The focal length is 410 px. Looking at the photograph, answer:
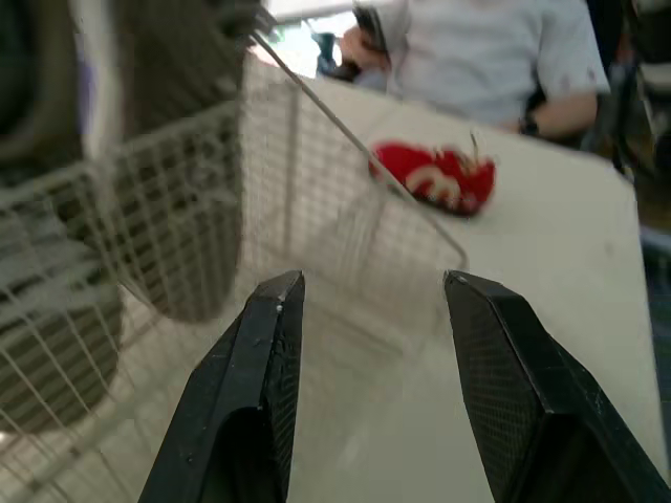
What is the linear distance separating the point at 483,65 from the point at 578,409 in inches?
39.93

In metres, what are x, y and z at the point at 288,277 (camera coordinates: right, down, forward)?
(-0.010, 0.006, 0.089)

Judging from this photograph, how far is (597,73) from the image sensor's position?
86.4 centimetres

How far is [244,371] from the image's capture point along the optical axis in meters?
0.062

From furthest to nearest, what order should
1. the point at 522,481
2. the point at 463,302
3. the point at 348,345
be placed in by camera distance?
the point at 348,345
the point at 463,302
the point at 522,481

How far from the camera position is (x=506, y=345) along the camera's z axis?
0.221 feet

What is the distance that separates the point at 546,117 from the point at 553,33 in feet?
0.575

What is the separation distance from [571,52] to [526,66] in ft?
0.291

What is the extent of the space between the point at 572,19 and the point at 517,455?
1047 millimetres

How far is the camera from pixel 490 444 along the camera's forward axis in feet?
0.240

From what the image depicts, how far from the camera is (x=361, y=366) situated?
33.0 cm

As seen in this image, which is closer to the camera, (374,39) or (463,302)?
(463,302)

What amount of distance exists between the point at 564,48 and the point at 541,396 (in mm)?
1032

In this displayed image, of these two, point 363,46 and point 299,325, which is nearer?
point 299,325

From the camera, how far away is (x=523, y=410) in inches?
2.42

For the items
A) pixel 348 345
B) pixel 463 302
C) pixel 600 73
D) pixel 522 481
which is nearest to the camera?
pixel 522 481

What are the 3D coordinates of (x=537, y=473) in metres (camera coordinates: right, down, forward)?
(0.030, 0.033, 0.061)

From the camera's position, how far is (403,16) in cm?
94.3

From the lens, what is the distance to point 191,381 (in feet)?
0.206

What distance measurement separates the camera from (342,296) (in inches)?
15.22

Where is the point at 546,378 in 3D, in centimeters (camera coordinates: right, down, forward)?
(3.1, 1.9, 6.1)

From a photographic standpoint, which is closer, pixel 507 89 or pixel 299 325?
pixel 299 325

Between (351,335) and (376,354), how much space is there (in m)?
0.027
